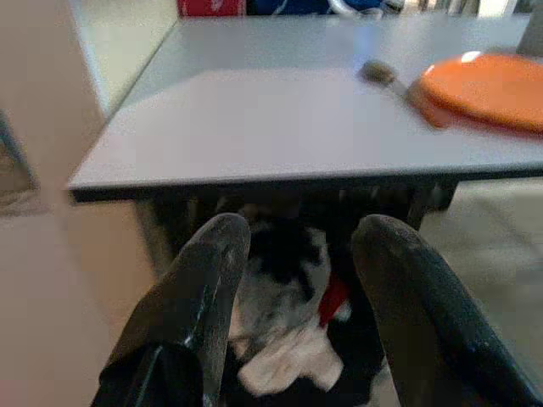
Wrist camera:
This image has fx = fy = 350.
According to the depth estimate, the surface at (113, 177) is 9.4 in from the camera.
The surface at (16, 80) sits 11.2 in from the camera.
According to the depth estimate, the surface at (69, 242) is 16.0 in from the camera.
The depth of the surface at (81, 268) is 17.1 in.
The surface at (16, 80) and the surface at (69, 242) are 7.6 in apart.
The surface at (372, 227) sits 3.6 in from the camera.
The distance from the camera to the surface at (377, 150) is 11.1 in.
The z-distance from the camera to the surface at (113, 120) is 12.2 in.
